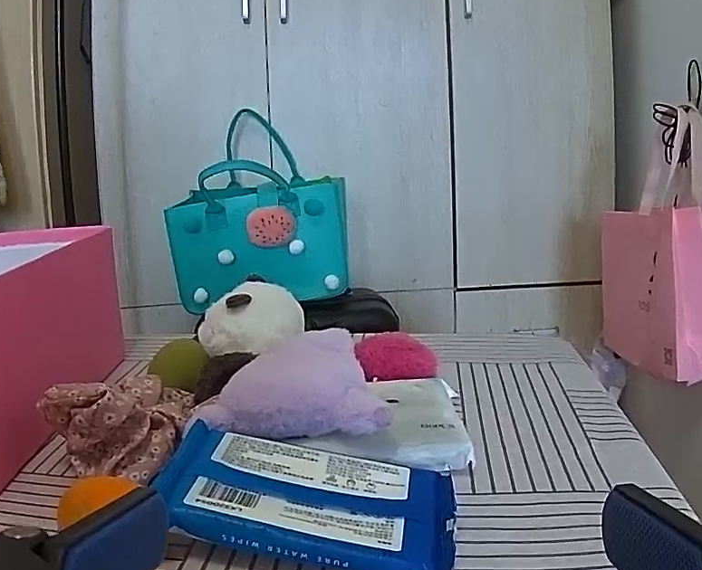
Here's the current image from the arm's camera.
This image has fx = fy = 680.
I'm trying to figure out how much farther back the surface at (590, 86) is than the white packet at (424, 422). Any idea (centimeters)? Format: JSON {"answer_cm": 89.6}
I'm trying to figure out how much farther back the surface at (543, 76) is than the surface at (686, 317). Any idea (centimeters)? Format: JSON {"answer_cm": 36.7}
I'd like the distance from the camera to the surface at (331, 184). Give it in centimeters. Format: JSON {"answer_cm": 108.9}
